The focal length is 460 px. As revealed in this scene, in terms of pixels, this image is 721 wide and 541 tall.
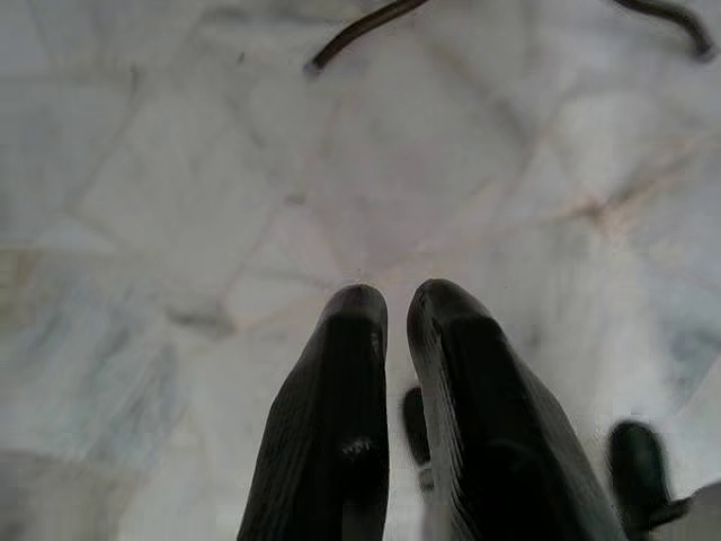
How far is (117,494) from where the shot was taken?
0.683 m

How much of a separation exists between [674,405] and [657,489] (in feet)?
0.379

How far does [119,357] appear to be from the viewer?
73.6 cm

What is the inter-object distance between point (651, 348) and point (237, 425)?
2.002 feet

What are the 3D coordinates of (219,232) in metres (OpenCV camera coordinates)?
(-0.249, -0.071, 0.776)

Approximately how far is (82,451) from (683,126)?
110.0 cm

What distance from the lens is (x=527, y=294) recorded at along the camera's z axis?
2.201 feet

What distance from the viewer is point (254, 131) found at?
2.645ft

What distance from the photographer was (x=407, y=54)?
0.822 m

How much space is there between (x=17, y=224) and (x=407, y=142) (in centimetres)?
71.4

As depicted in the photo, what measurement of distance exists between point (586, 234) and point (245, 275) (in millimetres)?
537

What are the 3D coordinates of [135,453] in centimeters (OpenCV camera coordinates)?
(-34.8, 27.2, 68.8)

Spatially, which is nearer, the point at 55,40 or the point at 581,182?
the point at 581,182

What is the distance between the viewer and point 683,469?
0.615 metres

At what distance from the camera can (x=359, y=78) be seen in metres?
0.817

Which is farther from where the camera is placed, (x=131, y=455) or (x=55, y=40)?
(x=55, y=40)

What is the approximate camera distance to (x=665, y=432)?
2.050ft

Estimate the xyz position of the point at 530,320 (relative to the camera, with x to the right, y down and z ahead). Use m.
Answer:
(0.241, 0.068, 0.664)

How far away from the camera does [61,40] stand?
33.61 inches

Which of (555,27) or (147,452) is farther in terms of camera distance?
(555,27)

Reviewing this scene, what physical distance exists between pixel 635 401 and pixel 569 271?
20.2 centimetres
